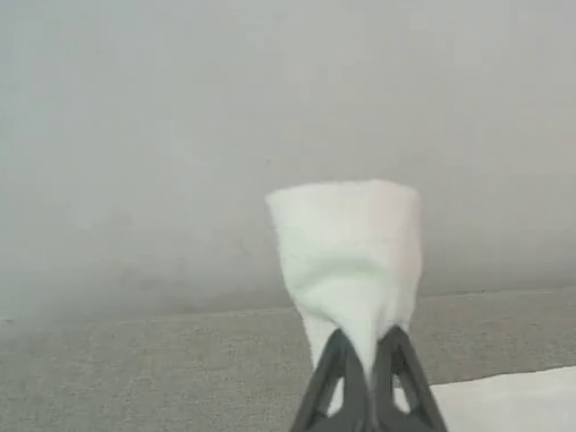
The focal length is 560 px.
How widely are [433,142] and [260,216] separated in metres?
0.153

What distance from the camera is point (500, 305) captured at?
358 millimetres

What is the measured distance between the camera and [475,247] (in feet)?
1.548

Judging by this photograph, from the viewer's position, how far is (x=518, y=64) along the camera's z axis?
34.4cm

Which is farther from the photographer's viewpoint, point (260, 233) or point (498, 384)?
point (260, 233)

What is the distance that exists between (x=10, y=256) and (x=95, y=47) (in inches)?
9.43

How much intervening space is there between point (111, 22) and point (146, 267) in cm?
23.2

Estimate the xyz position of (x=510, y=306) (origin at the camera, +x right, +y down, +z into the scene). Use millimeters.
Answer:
(149, 61, 357)

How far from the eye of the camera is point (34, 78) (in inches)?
15.10

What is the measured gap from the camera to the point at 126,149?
42.2 centimetres

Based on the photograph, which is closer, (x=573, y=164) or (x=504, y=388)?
(x=504, y=388)

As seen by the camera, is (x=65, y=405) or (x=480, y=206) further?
(x=480, y=206)

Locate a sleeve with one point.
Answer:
(345,240)

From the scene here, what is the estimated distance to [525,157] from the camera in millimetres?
398

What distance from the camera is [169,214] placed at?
47.1cm

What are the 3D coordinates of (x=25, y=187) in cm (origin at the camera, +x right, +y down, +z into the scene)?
(-19.3, -2.0, 45.8)

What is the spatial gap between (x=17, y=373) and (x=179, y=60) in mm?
214

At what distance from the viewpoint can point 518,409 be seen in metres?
0.287
